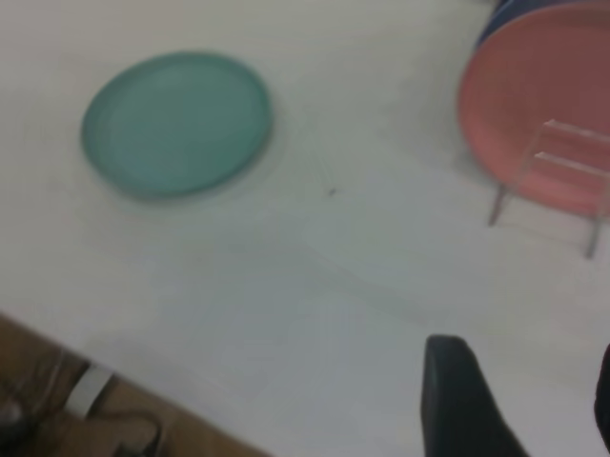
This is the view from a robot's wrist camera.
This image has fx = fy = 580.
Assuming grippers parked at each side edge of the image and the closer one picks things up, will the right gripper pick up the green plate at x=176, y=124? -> No
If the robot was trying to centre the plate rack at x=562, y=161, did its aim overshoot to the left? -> Yes
